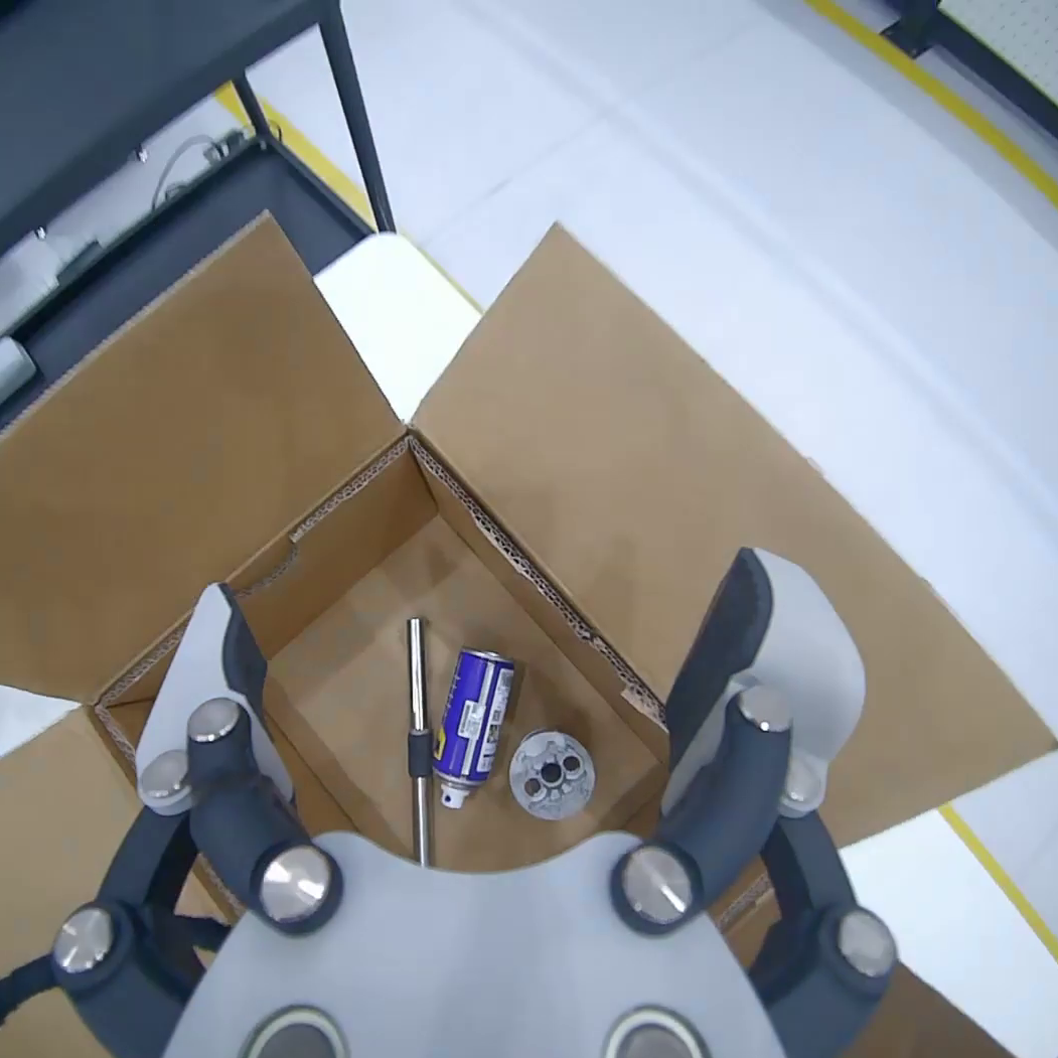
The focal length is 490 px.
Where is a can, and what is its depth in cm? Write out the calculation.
Location: (479, 696)
Edges: (448, 808), (490, 652)
Apparent size = √((490 − 448)² + (808 − 652)²) = 162 px
Real size ≈ 12.2 cm
Depth = focal length × real size / apparent size = 490 × 12.2 / 162 = 36.9 cm
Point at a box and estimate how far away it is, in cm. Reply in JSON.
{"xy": [565, 503], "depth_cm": 23.8}
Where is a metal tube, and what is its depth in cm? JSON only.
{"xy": [421, 773], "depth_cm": 36.5}
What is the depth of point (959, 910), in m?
0.36
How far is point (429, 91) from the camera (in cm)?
129.7
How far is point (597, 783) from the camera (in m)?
0.37
